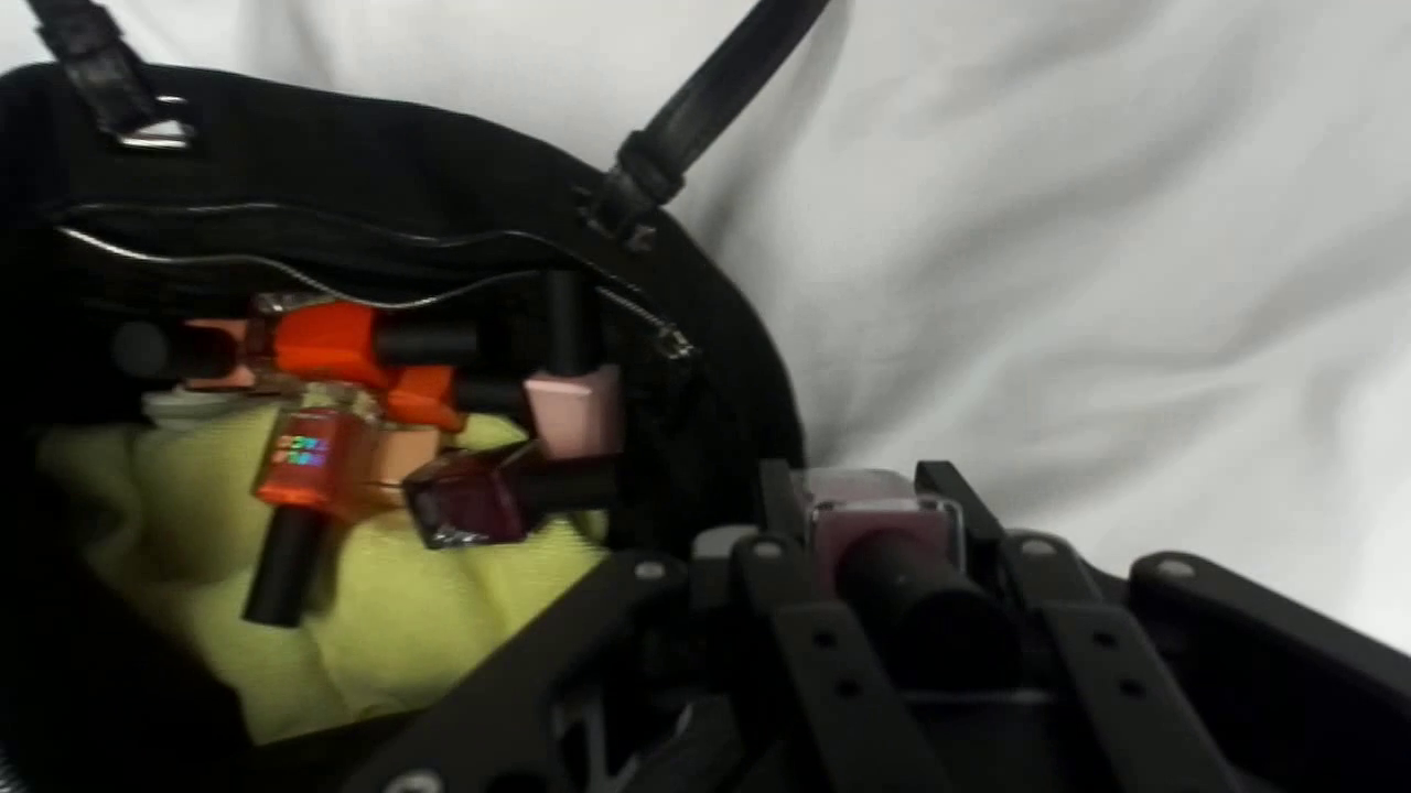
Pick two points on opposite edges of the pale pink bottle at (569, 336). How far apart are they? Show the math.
Actual size ≈ 6.1 cm
Edge pixels: (564, 270), (578, 456)
Apparent size = √((578 − 564)² + (456 − 270)²) = 187 px
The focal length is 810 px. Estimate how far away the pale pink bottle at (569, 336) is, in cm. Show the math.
Distance = focal length × actual size / apparent size = 810 × 6.1 / 187 = 26.4 cm
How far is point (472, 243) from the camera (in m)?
0.252
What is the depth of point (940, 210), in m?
0.290
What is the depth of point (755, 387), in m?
0.221
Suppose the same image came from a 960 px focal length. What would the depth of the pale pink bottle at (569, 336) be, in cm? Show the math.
Distance = focal length × actual size / apparent size = 960 × 6.1 / 187 = 31.3 cm
